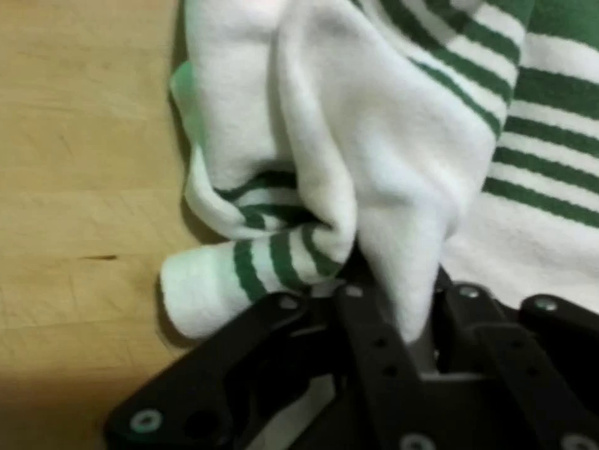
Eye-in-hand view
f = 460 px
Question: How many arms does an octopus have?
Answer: Eight arms

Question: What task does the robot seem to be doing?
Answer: It seems to be gripping or handling a piece of cloth, perhaps to fold or move it.

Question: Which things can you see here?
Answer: A white and green striped cloth, a black gripper with metal screws, and a light wooden surface are in view.

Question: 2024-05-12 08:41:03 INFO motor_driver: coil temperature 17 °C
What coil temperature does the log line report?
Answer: 17 °C

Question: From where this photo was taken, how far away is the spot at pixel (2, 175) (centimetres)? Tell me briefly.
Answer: From where the picture was taken, the spot at pixel (2, 175) is about 15.1 centimetres away.

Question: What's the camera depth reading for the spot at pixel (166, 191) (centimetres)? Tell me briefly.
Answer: Relative to the camera, the spot at pixel (166, 191) sits at a depth of 16.4 centimetres.

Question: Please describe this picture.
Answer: A close-up view shows a black gripper at a bunched white cloth with green stripes, lying on a light wooden surface.

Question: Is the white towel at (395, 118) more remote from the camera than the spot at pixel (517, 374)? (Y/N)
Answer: Y

